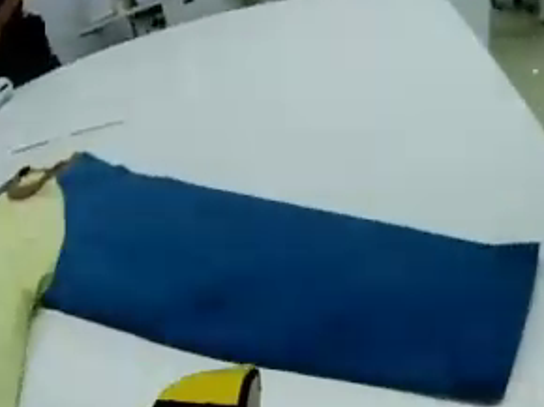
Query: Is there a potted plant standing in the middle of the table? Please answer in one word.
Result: No
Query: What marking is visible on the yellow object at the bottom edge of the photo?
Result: A black band
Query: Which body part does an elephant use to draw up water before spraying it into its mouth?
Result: An elephant uses its trunk to draw up water.
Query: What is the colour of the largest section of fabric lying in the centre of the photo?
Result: The largest section of fabric is blue.
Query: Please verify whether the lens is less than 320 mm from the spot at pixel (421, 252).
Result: Yes.
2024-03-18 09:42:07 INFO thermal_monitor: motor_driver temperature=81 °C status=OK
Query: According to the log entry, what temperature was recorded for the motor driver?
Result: The recorded motor driver temperature was 81 °C.
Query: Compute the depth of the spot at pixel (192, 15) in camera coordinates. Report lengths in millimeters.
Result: Around 2299 mm.
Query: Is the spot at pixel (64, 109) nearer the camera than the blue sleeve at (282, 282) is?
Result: No.
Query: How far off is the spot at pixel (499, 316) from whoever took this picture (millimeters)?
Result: Around 152 mm.
